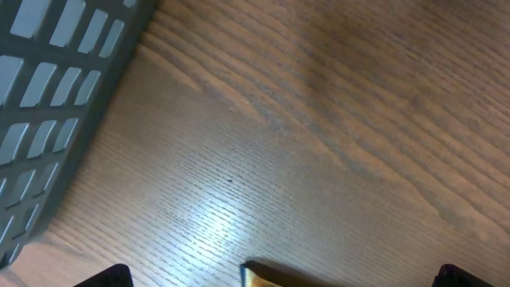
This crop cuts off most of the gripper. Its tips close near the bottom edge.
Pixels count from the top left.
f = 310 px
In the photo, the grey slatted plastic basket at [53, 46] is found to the left of the gripper.
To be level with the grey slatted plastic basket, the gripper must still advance 0.096 m.
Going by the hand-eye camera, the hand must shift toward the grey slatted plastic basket up.
